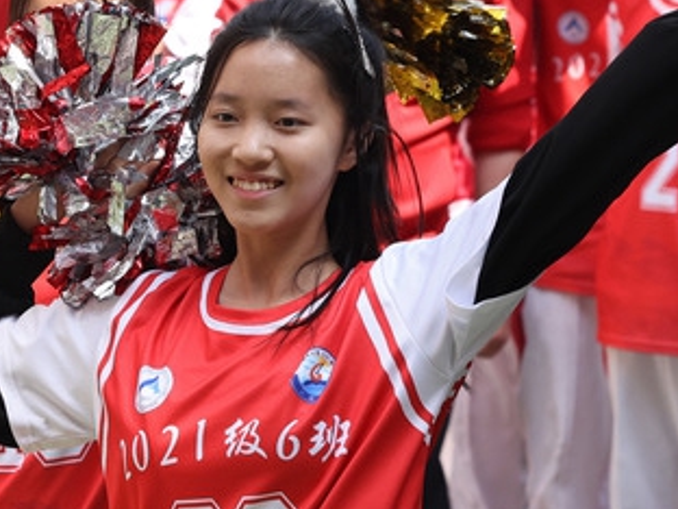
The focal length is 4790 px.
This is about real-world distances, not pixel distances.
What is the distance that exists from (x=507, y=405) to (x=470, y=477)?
0.74 feet

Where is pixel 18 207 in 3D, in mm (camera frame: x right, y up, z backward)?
(-418, 61, -6245)

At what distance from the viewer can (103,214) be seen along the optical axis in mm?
6156

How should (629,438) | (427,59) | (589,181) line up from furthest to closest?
1. (629,438)
2. (427,59)
3. (589,181)

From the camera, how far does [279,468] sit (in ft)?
18.4

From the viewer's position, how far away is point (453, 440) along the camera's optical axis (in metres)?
13.3

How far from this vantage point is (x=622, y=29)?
11271mm

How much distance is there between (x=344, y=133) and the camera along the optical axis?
5976 millimetres

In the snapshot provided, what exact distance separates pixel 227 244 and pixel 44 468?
4.70 ft

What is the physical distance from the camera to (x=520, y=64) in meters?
12.1

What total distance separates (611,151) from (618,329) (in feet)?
19.0

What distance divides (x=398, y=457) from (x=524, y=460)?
7.69m

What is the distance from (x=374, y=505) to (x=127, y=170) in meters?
0.78

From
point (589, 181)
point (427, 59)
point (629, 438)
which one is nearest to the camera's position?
point (589, 181)

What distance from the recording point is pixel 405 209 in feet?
35.9

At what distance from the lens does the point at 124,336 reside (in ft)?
19.6

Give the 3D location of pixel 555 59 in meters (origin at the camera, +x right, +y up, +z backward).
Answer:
(0.56, 0.50, -12.36)

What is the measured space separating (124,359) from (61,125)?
432 millimetres

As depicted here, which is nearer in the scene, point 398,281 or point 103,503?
point 398,281

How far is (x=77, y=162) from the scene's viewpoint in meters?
6.20

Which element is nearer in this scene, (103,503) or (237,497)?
(237,497)

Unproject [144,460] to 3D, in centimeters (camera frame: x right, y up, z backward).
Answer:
(-23, -25, -575)
